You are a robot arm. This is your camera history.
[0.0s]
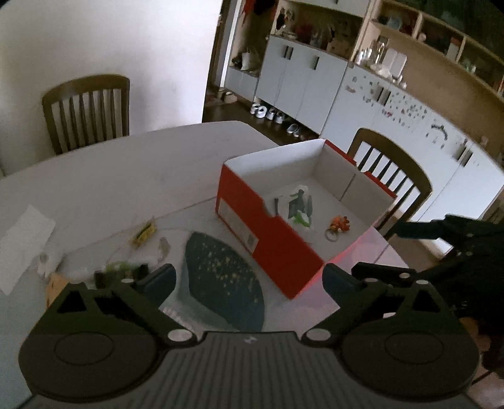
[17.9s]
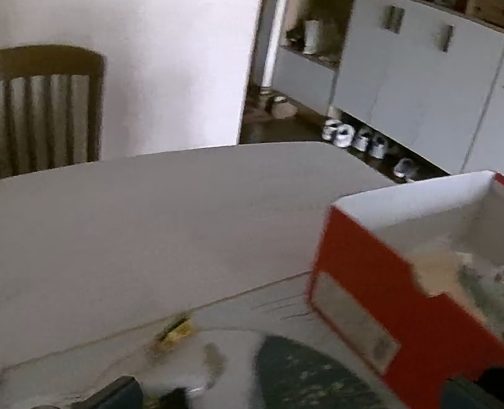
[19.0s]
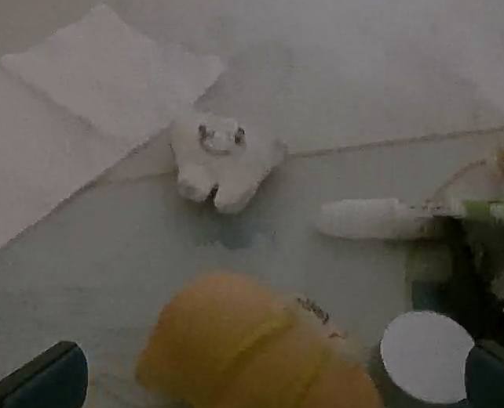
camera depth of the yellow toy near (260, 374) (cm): 16
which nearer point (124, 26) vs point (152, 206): point (152, 206)
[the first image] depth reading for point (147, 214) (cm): 39
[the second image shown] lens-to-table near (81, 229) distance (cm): 47
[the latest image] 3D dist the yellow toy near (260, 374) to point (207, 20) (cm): 27
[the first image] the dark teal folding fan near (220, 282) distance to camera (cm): 33
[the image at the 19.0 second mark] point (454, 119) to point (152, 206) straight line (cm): 19
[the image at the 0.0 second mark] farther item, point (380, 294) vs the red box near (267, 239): red box near (267, 239)
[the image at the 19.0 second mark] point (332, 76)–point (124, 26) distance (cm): 13
